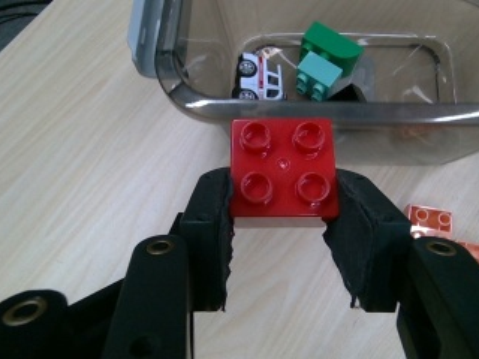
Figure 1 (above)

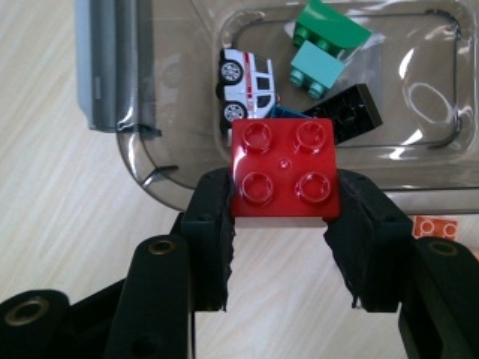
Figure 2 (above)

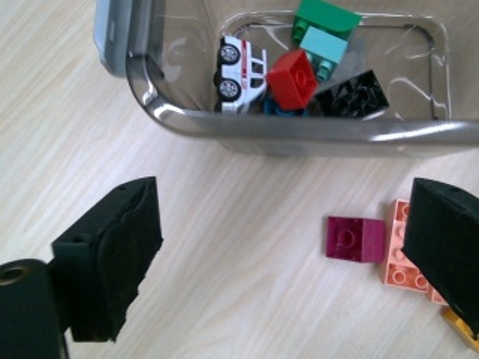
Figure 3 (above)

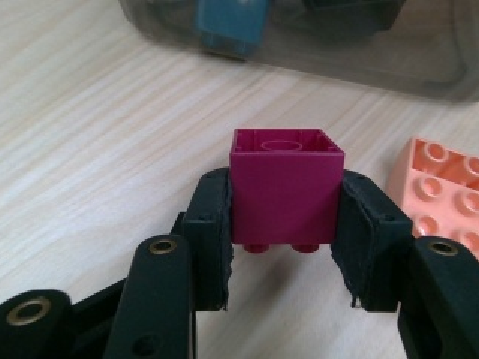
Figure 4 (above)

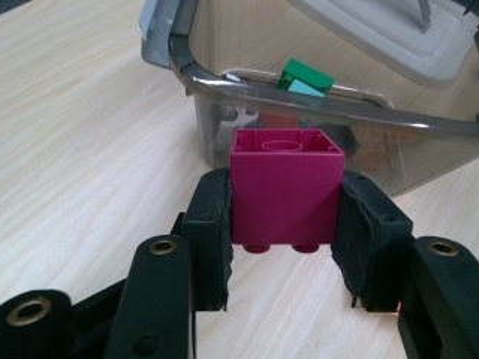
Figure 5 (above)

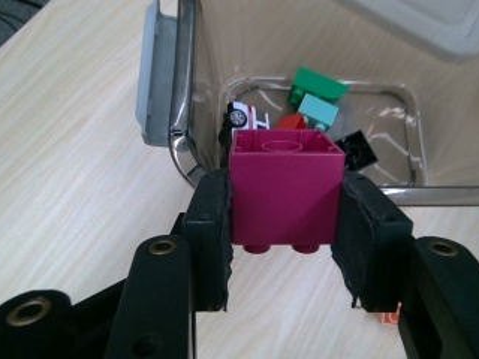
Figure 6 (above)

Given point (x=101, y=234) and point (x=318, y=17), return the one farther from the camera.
Point (x=318, y=17).
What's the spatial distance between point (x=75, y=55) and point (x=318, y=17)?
9.8 inches.
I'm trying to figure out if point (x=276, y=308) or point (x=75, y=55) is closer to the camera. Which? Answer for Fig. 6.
Point (x=276, y=308).
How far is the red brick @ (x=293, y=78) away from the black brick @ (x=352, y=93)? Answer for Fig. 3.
1.8 inches.
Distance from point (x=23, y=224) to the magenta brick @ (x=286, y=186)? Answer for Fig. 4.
4.1 inches.
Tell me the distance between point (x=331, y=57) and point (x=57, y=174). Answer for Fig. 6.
11.2 inches.
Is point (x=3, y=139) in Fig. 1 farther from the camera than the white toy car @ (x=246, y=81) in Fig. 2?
Yes.
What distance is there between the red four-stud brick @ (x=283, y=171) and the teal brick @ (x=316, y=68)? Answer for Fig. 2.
5.4 inches.
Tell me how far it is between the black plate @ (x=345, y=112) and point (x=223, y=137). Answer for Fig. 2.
3.6 inches.
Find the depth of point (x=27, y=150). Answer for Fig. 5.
10.8 inches.
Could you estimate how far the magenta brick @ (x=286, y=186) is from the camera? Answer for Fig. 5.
3.7 inches.
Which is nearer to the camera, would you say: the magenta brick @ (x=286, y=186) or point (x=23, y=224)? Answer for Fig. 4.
The magenta brick @ (x=286, y=186).
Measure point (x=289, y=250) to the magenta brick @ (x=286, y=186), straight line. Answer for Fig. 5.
7.1 inches.
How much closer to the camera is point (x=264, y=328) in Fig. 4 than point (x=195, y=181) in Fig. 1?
6.6 inches.
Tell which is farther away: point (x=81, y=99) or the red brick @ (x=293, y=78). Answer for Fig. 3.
Point (x=81, y=99).
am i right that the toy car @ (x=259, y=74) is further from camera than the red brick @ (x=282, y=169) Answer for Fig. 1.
Yes.
